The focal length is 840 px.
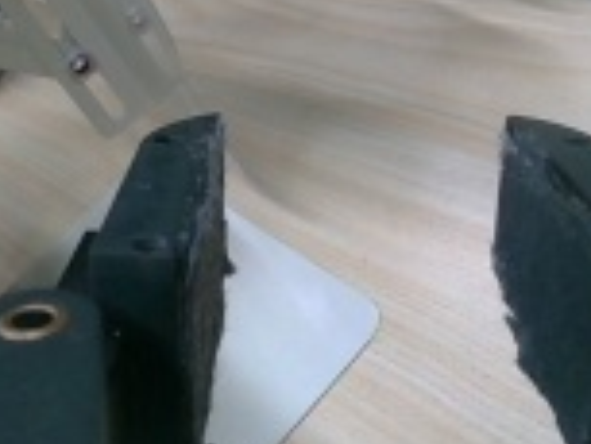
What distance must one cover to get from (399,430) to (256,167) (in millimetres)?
118

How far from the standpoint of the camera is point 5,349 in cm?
6.7

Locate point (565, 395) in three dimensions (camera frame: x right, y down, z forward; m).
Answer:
(0.026, 0.017, 0.085)

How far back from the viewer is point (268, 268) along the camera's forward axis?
0.893ft

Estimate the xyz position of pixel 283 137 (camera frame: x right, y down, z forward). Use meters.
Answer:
(-0.004, -0.032, 0.310)

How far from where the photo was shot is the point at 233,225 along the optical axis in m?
0.292

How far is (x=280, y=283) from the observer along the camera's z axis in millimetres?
266

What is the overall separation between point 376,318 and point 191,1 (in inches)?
8.72

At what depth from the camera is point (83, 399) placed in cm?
6.2

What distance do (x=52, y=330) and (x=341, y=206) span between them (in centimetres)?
21.0

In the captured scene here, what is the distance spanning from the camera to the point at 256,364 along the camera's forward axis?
250 mm

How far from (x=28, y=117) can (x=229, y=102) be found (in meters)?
0.114

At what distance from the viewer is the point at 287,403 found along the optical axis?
238 millimetres

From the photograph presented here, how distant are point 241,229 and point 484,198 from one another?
0.083 metres

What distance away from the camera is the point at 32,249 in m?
0.330

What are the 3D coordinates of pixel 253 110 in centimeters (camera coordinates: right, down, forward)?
(-1.7, -4.4, 32.8)

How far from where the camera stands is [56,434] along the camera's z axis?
0.191 ft

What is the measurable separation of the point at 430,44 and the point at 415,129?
1.70 inches
